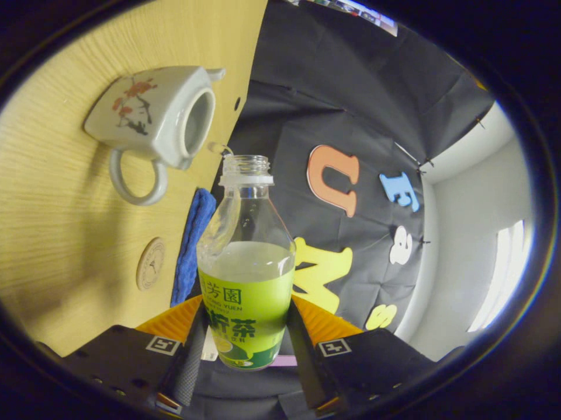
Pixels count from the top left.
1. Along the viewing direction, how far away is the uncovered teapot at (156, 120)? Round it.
2 inches.
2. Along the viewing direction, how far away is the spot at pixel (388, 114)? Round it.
30 inches.
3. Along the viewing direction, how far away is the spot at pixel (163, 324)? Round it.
3 inches.
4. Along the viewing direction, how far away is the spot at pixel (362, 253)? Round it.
32 inches.
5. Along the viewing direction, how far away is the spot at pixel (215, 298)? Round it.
4 inches.
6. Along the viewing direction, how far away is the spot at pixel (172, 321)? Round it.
3 inches.
